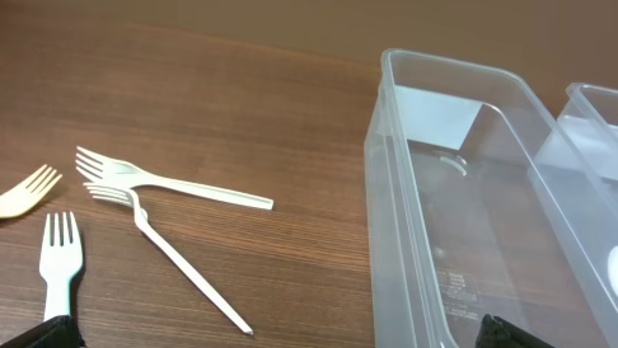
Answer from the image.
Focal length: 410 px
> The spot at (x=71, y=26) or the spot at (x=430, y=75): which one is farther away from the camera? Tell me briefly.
The spot at (x=71, y=26) is further away.
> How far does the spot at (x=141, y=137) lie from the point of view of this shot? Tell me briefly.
378 millimetres, roughly.
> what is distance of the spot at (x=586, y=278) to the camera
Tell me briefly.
Close to 285 millimetres.
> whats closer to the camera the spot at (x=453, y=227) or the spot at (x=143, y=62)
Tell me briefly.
It looks like the spot at (x=453, y=227) is nearer.
